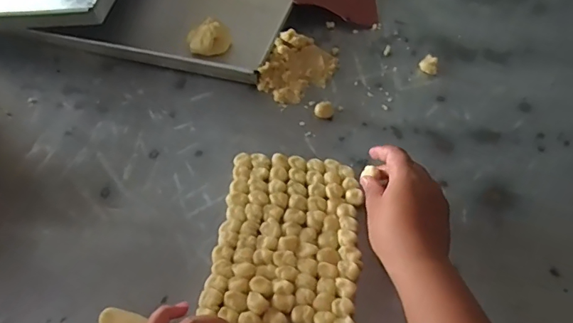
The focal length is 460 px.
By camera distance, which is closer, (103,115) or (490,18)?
(103,115)

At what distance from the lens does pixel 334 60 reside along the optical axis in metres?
0.643

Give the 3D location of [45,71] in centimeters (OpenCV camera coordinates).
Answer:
(-33.7, -12.6, 64.2)

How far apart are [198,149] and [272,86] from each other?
133mm

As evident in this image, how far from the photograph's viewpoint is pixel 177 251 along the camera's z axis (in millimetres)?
480

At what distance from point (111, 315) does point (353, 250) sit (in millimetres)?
240

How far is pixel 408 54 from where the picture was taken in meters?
0.653

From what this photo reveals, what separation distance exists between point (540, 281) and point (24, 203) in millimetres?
564

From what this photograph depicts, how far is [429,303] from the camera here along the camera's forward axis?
0.371 metres

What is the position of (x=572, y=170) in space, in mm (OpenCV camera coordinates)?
(332, 10, 532)

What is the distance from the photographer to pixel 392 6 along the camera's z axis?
71.7 cm

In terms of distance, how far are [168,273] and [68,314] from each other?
101mm

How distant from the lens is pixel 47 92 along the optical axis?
0.631m

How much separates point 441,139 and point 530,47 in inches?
9.03

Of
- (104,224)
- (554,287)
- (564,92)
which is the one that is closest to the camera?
(554,287)

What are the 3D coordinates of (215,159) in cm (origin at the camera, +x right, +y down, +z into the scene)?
(-8.6, -0.2, 55.5)

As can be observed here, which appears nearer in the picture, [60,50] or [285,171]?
[285,171]

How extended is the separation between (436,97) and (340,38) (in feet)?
0.567

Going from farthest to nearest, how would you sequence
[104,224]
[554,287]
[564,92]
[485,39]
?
[485,39] → [564,92] → [104,224] → [554,287]

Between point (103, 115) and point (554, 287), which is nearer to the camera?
point (554, 287)

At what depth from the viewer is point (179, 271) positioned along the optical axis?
466 mm

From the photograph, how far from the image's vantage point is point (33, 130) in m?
0.588

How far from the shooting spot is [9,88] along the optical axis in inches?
24.49
